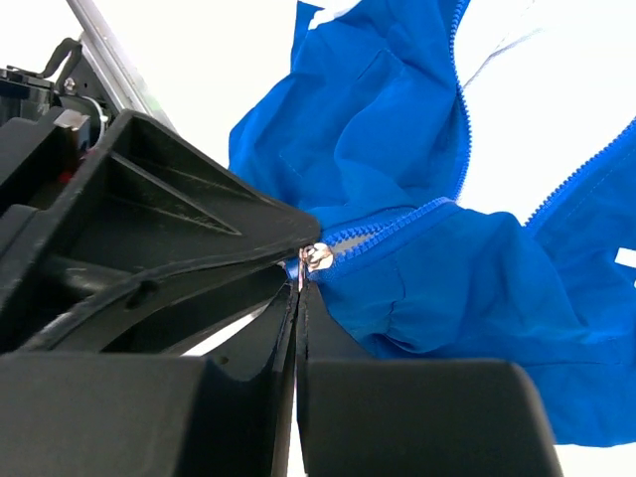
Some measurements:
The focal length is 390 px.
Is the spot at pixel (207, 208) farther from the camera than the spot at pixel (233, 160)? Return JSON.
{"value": false}
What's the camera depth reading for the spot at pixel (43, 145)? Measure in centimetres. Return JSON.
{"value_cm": 10.9}
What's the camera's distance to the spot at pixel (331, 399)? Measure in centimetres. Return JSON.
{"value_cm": 3.1}
